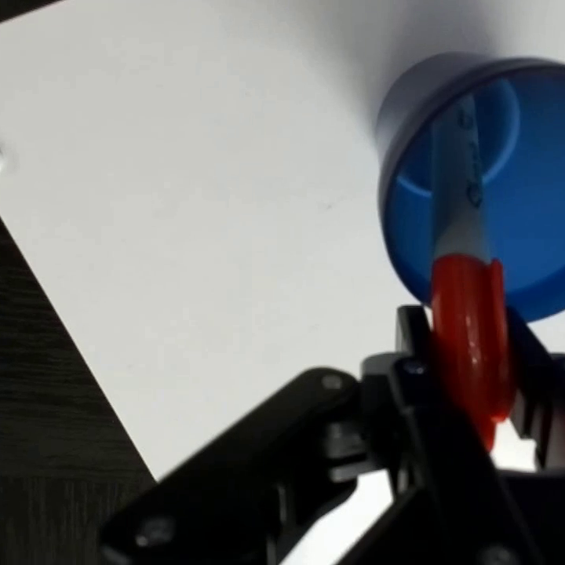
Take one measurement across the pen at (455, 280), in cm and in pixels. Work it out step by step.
Real size ≈ 1.9 cm
Endpoints: (430, 283), (503, 276)
Size in the image = √((503 − 430)² + (283 − 276)²) = 73 px
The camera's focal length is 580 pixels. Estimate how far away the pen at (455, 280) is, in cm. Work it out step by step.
Distance = focal length × real size / size in the image = 580 × 1.9 / 73 = 15.1 cm
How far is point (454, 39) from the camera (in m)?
0.219
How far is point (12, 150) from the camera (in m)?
0.219
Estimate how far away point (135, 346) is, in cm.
25.2
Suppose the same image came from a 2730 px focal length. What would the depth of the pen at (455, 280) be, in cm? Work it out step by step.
Distance = focal length × real size / size in the image = 2730 × 1.9 / 73 = 71.1 cm
